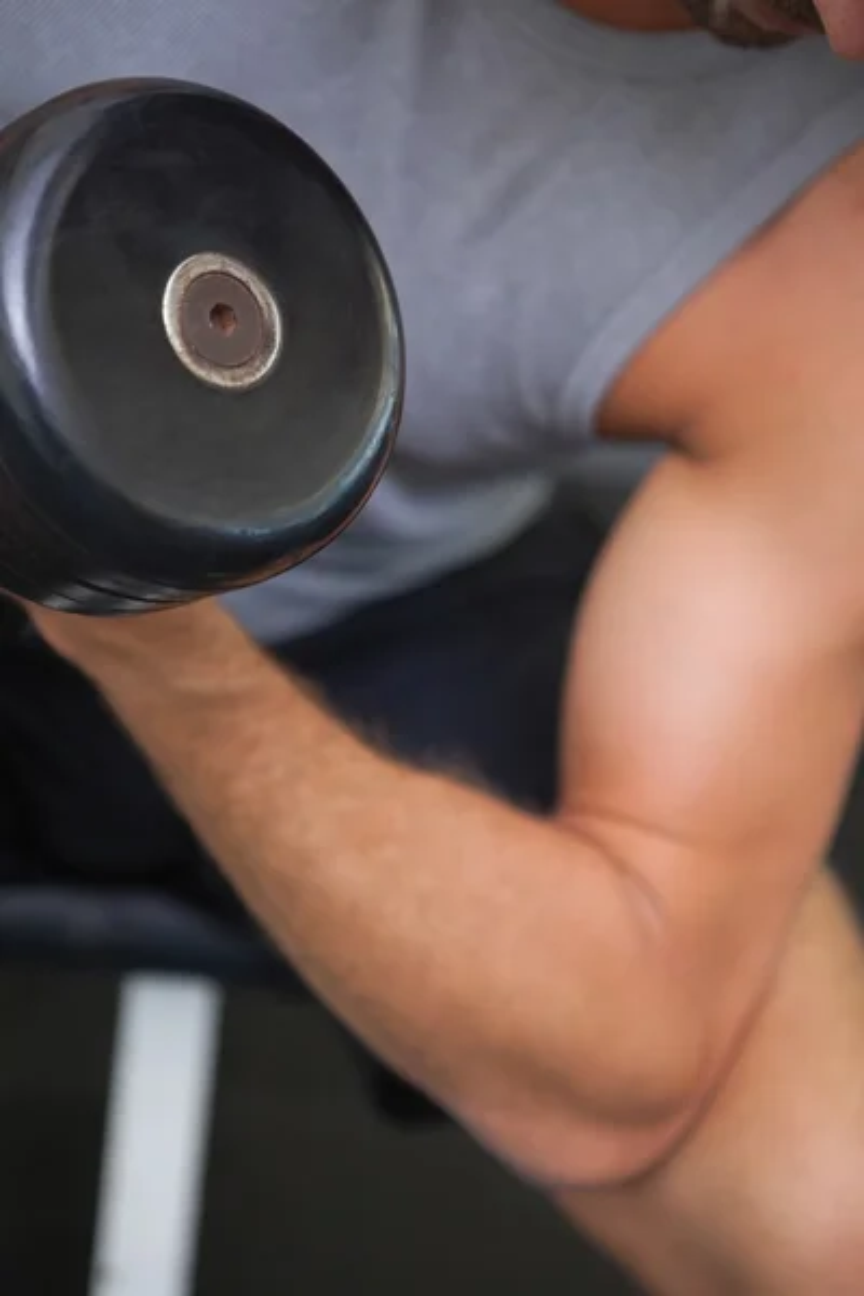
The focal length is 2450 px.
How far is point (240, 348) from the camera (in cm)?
65.9
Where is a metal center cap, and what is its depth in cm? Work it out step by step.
Location: (223, 322)
Opposite edges: (189, 260), (255, 385)
Apparent span = √((255 - 189)² + (385 - 260)²) = 141 px
Actual span ≈ 3.8 cm
Distance from the camera = focal length · actual span / apparent span = 2450 · 3.8 / 141 = 66.0 cm
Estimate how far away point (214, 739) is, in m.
0.854
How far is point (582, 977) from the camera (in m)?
0.860
